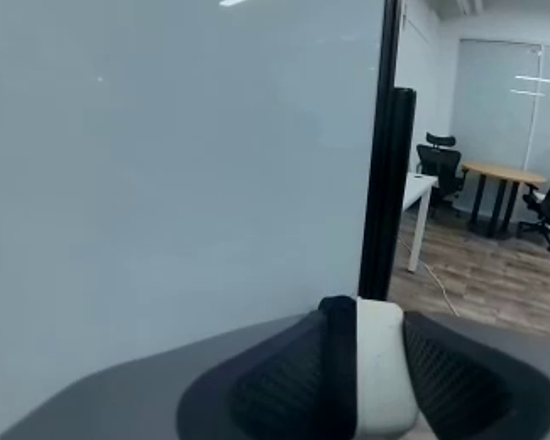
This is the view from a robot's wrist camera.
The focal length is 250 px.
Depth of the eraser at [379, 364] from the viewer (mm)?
It's about 93 millimetres away.
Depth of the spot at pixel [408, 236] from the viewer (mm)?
It's about 2299 millimetres away.
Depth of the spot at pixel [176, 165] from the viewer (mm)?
It's about 71 millimetres away.
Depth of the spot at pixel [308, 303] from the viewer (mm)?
It's about 144 millimetres away.
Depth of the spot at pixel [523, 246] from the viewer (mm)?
It's about 1881 millimetres away.
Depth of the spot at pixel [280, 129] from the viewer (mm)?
It's about 93 millimetres away.
